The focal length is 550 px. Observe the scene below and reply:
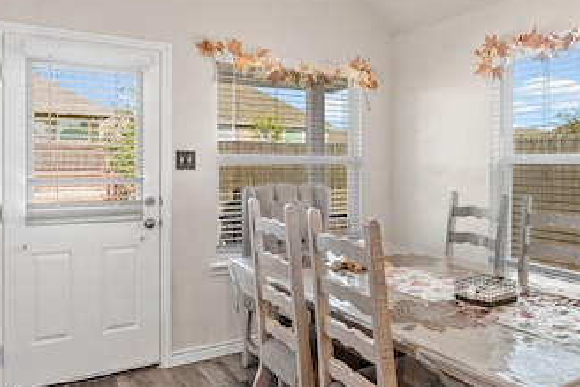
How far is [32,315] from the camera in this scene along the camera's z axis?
331 centimetres

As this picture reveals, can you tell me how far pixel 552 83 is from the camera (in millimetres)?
2956

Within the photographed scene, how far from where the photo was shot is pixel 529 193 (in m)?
3.17

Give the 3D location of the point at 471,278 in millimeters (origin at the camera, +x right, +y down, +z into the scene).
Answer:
(771, 362, 2239)

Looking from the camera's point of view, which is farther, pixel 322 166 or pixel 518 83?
pixel 322 166

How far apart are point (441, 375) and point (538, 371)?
0.34m

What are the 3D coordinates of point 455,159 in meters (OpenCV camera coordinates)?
(1.14, -0.23, 3.62)

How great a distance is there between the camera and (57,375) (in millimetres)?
3377

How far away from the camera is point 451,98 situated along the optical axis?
363 centimetres

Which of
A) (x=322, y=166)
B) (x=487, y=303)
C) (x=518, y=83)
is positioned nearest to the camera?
(x=487, y=303)

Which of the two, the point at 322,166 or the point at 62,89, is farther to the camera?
the point at 322,166

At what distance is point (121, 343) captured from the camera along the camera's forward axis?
3497mm

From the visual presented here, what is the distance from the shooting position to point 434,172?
3820 mm

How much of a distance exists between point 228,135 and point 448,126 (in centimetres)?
148

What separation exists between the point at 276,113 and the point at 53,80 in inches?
52.0

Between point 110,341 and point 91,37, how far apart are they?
68.3 inches

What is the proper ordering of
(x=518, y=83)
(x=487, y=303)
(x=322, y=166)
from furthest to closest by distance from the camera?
(x=322, y=166) → (x=518, y=83) → (x=487, y=303)

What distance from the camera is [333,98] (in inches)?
160

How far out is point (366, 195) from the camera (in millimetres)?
4153

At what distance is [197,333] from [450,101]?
224 cm

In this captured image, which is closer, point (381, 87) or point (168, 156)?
point (168, 156)

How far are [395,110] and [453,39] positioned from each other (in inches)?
31.3

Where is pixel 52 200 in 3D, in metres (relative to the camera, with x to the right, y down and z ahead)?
(-1.26, 0.03, 3.33)
